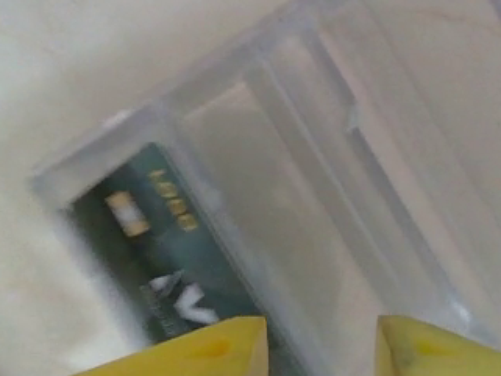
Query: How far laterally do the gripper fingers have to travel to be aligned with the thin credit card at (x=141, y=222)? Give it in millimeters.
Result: Approximately 42 mm left.
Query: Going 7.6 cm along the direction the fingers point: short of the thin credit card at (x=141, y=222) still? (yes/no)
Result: no
